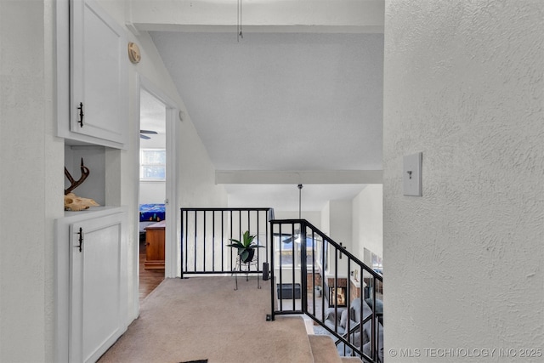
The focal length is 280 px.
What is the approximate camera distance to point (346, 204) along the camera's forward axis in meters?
8.46

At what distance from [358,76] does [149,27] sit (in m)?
2.31

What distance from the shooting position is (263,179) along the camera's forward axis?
560cm

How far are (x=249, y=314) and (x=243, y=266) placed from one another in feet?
9.12

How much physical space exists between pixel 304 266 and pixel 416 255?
173 centimetres

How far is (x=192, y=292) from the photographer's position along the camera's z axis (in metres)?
3.04

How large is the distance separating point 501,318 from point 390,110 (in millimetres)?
720

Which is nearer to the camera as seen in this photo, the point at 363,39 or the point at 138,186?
the point at 138,186

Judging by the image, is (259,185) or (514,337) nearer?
(514,337)

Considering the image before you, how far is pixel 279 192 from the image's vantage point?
23.2 feet

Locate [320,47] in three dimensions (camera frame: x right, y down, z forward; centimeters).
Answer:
(52, -145, 305)

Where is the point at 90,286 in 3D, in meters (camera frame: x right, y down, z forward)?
(-1.09, 0.63, 1.69)

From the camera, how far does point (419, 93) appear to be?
81 centimetres

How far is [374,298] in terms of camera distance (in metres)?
2.69

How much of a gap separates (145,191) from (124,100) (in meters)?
6.30

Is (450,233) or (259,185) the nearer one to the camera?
(450,233)

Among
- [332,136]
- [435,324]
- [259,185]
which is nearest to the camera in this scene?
[435,324]

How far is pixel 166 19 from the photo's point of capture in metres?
2.37

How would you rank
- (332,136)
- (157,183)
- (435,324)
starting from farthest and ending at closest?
(157,183) → (332,136) → (435,324)

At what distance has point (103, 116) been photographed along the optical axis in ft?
6.00

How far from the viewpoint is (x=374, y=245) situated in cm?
685

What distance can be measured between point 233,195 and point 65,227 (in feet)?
18.7

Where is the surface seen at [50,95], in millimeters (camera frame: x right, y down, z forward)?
(-1147, -445, 1458)
